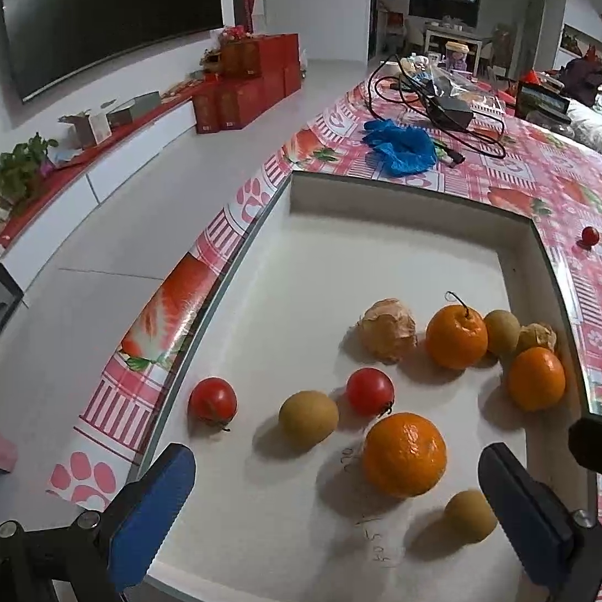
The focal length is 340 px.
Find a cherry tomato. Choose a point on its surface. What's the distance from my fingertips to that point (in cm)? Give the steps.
Where the fingertips would meet: at (335, 438), depth ~ 13.1 cm
Cherry tomato: at (370, 388), depth ~ 15.8 cm
Forward = object depth - fingertip depth = 15.8 - 13.1 = 2.7 cm
Right of the fingertips ~ 1.6 cm
Down from the fingertips ~ -1.7 cm
Distance = sqrt(forward**2 + right**2 + down**2) = sqrt(2.7**2 + 1.6**2 + (-1.7)**2) = 3.6 cm
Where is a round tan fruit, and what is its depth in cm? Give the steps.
Position in the image: (309, 415)
Opposite edges: (284, 433), (332, 400)
Span in the image = sqrt((332 - 284)**2 + (433 - 400)**2) = 58 px
Actual span ~ 2.7 cm
Distance = focal length * actual span / span in the image = 340 * 2.7 / 58 = 15.8 cm
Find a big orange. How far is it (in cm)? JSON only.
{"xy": [404, 450], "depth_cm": 12.9}
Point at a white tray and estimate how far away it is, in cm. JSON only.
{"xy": [284, 542], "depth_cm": 13.6}
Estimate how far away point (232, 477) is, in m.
0.152
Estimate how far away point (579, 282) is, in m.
0.242
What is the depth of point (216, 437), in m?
0.163
